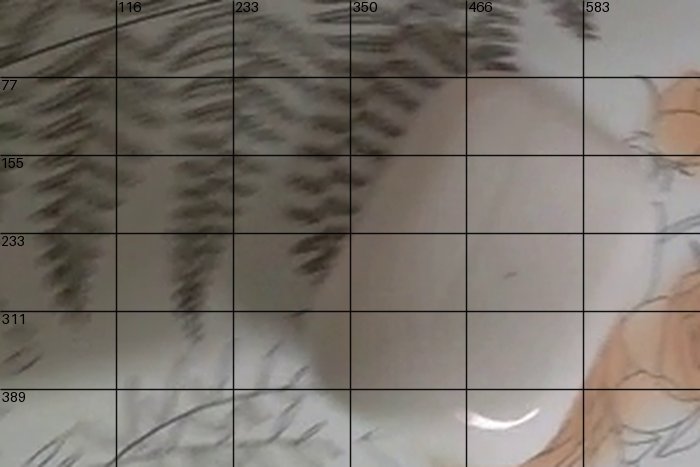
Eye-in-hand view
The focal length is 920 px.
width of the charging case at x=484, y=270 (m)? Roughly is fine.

0.04 metres.

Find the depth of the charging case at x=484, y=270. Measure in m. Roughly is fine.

0.14 metres.

